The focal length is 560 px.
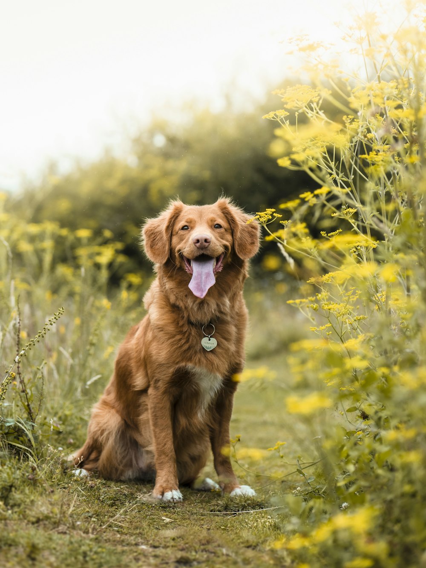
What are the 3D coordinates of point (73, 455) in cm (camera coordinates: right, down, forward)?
(-85, 105, 340)

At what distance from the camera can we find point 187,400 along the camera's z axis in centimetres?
319

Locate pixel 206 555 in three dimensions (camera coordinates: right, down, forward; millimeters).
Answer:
(-26, 1053, 2158)

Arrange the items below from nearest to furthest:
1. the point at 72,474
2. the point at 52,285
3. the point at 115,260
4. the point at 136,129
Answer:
1. the point at 72,474
2. the point at 52,285
3. the point at 115,260
4. the point at 136,129

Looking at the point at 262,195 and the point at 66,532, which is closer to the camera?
the point at 66,532

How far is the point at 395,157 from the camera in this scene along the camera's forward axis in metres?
2.39

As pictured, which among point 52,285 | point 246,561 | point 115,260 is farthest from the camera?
point 115,260

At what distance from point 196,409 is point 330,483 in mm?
1470

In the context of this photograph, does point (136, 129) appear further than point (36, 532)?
Yes

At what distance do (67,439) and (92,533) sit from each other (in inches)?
65.8

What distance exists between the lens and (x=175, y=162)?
11.2 m

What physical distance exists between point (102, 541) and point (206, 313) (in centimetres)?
134

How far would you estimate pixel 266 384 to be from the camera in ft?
6.30

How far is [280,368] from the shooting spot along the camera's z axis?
28.2 feet

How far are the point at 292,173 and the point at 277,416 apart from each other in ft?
18.1

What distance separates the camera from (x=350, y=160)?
252cm

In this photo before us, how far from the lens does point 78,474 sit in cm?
296

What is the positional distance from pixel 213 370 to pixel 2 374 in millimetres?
1253

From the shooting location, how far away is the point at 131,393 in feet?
11.0

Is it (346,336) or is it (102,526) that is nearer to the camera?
(102,526)

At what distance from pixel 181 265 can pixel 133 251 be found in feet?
26.1

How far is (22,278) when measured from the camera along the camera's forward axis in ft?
24.3

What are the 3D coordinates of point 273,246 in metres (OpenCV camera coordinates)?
(1.15, -0.72, 10.51)
